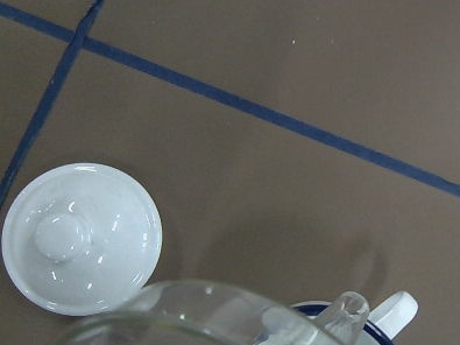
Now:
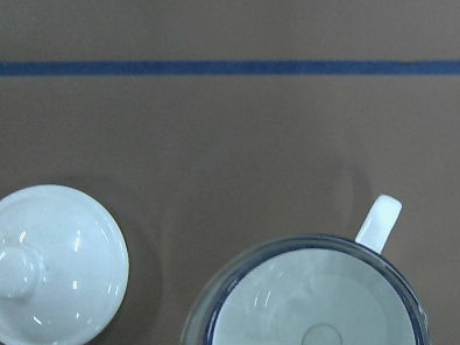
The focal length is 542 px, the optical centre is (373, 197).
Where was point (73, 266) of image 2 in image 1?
[107, 245]
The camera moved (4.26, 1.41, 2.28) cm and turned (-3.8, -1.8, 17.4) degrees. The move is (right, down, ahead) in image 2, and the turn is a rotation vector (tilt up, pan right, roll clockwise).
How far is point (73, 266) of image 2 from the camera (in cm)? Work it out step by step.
Match in image 1: (107, 245)
Lens distortion: small
Without the rotation = (107, 245) rotated by (3.8, 1.8, -17.4) degrees = (150, 282)
Shift in x = 150 - 73 = 77 px
Pixels from centre = 150 - 373 = -223 px
Depth = (focal length × move right - pixels from centre × move ahead) / shift = (542 × 4.26 - (-223) × 2.28) / 77 = (2308.92 - (-508.44)) / 77 = 2817.36 / 77 = 36.6 cm
